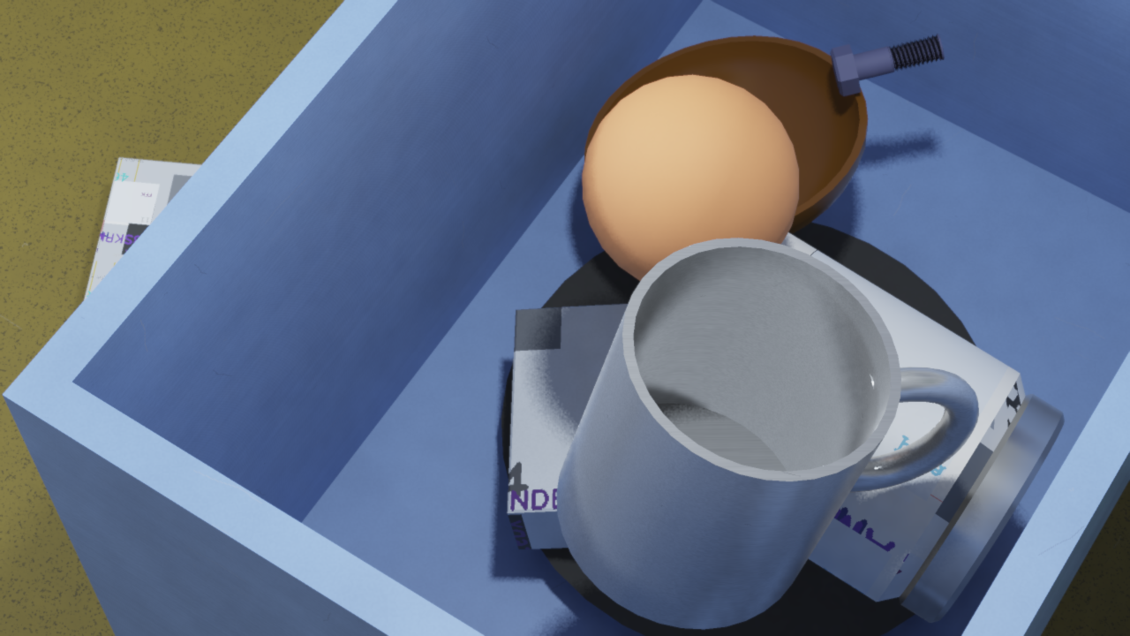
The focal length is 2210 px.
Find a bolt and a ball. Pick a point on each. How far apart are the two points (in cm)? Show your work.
Bolt: pixel (880, 61), depth ~ 79.6 cm
Ball: pixel (688, 171), depth ~ 64.8 cm
Offset across the image ~ 9.2 cm
Depth offset = 79.6 - 64.8 = 14.8 cm
Total distance = sqrt(offset across the image**2 + depth offset**2) = sqrt(9.2**2 + 14.8**2) = 17.4 cm
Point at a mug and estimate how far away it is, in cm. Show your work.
Location: (749, 397)
Edge pixels: (603, 593), (862, 293)
Span in pixels = sqrt((862 - 603)**2 + (593 - 293)**2) = 396 px
True span ~ 11.6 cm
Depth = focal length * true span / span in pixels = 2210 * 11.6 / 396 = 64.7 cm
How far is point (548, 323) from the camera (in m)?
0.80
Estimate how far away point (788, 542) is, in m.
0.61
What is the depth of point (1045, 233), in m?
0.87
